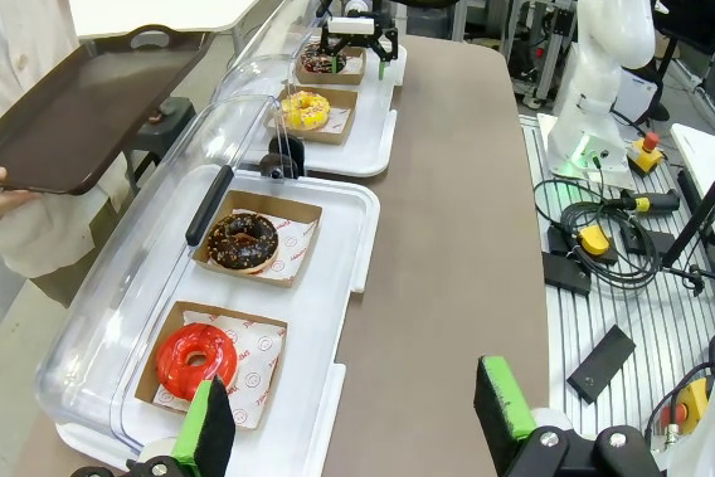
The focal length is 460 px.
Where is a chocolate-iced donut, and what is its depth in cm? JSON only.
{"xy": [243, 241], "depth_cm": 56.8}
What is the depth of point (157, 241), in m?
0.398
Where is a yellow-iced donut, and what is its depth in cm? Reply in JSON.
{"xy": [307, 108], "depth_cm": 76.0}
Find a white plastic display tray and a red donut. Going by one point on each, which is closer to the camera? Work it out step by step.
White plastic display tray: pixel (277, 458), depth ≈ 41.9 cm
Red donut: pixel (195, 339), depth ≈ 47.4 cm
Depths: 41.9 < 47.4
Closer: white plastic display tray
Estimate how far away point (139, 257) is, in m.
0.379
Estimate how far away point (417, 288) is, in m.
0.560
